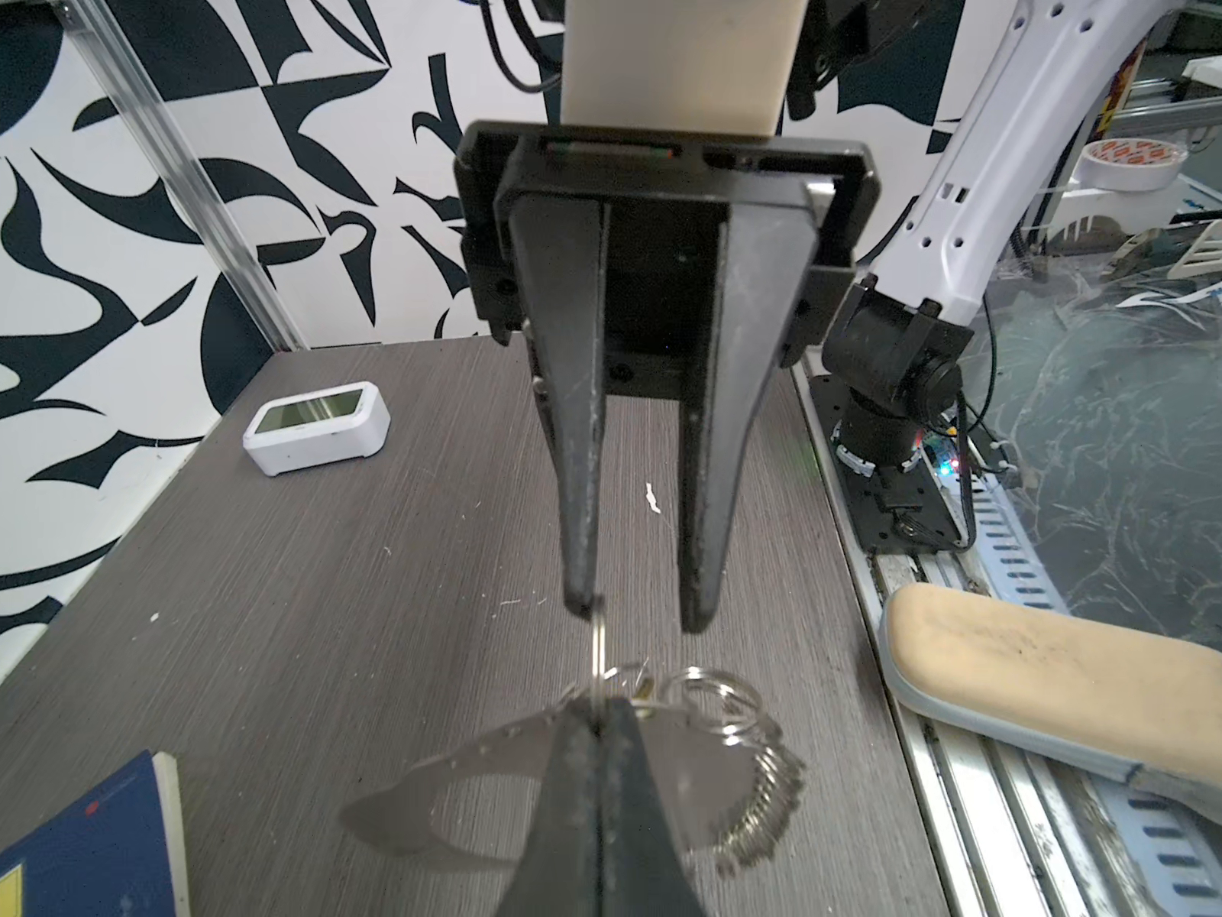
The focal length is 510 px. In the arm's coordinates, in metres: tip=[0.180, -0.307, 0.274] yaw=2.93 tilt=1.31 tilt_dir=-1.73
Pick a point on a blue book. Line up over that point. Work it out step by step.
Blue book: pixel (98, 861)
Going straight down, the gripper lands: below the picture
Error right in the picture ≈ -0.351 m
Error up in the picture ≈ 0.042 m
Picture right, in the arm's axes = (cos(yaw), sin(yaw)) = (cos(2.93), sin(2.93)) = (-0.978, 0.210)
Picture up, in the arm's axes = (-sin(yaw), cos(yaw)) = (-0.210, -0.978)
Move = error right × picture right + error up × picture up = -0.351 × (-0.978, 0.210) + 0.042 × (-0.210, -0.978) = (0.334, -0.115) m
Goal = tip + move = (0.180, -0.307) + (0.334, -0.115) = (0.514, -0.422) m
Length of the move = √(0.334² + (-0.115)²) = 0.353 m
Lined up to begin with (within 0.02 m)? 0.353 ≥ 0.02, so no
